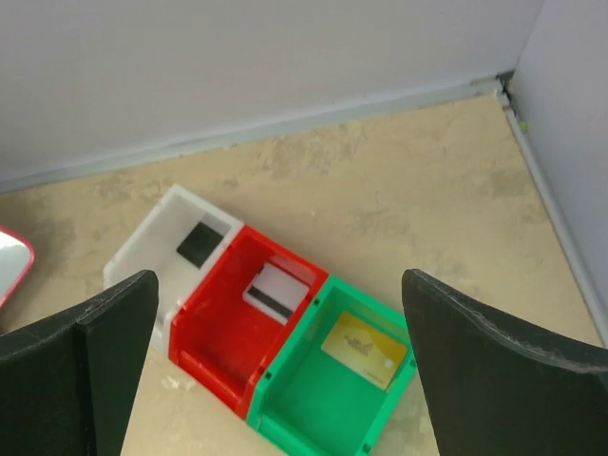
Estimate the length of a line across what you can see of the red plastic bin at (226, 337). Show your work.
Real span ≈ 17.7 cm
Edge pixels: (201, 382), (281, 246)
Span in the image = sqrt((281 - 201)^2 + (382 - 246)^2) = 158 px
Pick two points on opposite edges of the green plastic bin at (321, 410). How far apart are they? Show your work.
Real span ≈ 11.8 cm
Edge pixels: (282, 347), (391, 411)
Span in the image = sqrt((391 - 282)^2 + (411 - 347)^2) = 126 px
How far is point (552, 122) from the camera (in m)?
0.512
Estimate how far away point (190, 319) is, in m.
0.472
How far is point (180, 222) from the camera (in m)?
0.568
